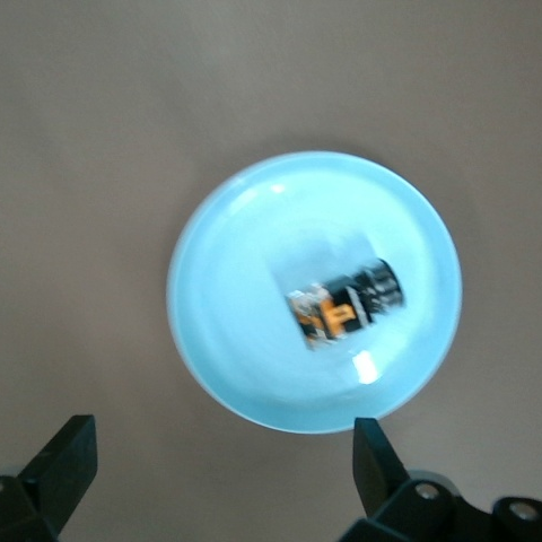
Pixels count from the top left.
### How far away is the blue plate near (297, 220) from the hand's fingertips? Answer in cm. A rough figure will do. Digits only.
16

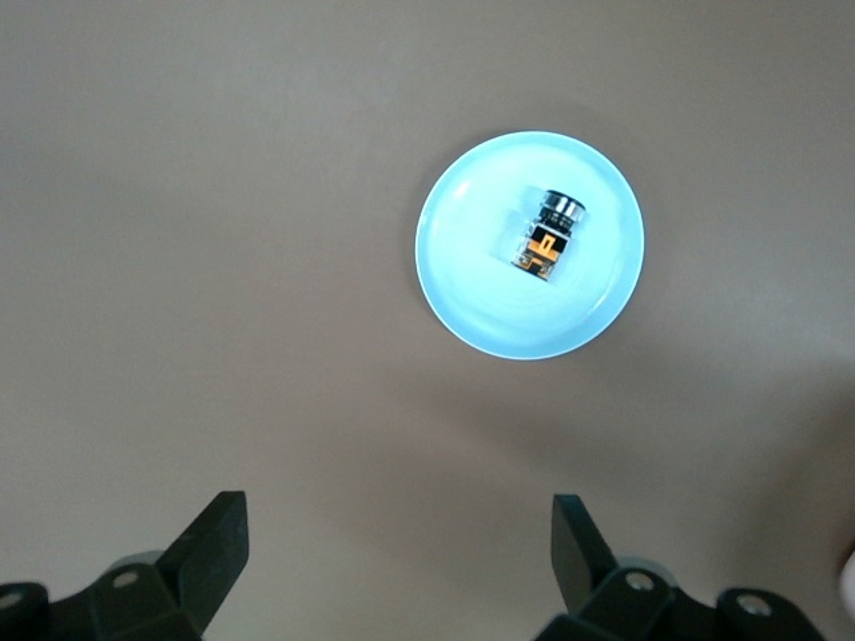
### How far away is the blue plate near (512, 314) from the hand's fingertips? Answer in cm. A rough figure will do. Digits only.
31

